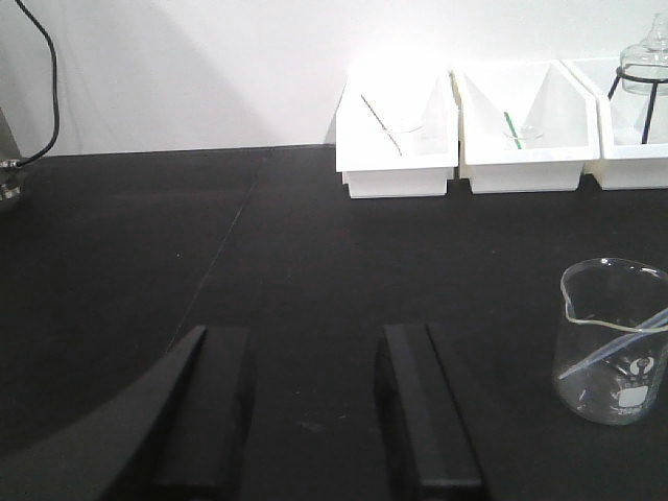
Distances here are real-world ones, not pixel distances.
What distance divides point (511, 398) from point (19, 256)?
57.4 centimetres

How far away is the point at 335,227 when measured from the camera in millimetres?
627

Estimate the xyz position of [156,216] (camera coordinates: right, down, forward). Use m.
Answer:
(-0.224, -0.012, 0.697)

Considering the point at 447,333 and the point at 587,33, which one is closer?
the point at 447,333

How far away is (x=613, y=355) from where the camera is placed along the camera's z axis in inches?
13.35

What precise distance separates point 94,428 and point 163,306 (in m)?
0.46

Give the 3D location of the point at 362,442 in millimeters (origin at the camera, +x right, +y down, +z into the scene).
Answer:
(27, 149, 357)

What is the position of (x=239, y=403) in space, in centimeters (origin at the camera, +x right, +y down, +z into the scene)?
(-1.5, 3.1, 9.2)

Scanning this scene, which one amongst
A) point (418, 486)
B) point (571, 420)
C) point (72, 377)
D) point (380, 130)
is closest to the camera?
point (418, 486)

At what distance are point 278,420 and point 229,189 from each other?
0.43 meters

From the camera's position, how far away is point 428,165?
640 mm

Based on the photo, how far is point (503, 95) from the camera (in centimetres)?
78.4

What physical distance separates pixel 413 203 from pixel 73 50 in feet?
1.97

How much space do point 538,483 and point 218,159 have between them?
0.83 m

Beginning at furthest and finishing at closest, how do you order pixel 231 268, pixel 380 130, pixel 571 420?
pixel 380 130 → pixel 231 268 → pixel 571 420

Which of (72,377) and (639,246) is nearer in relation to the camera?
(72,377)

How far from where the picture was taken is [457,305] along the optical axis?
0.48 meters

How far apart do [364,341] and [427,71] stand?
1.656ft

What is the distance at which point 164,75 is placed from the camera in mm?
842

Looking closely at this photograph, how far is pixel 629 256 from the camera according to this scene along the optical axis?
504 millimetres

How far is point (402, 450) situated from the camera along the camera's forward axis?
0.08 m

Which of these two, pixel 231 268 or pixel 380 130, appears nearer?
pixel 231 268

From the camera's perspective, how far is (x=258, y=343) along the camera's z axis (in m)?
0.45
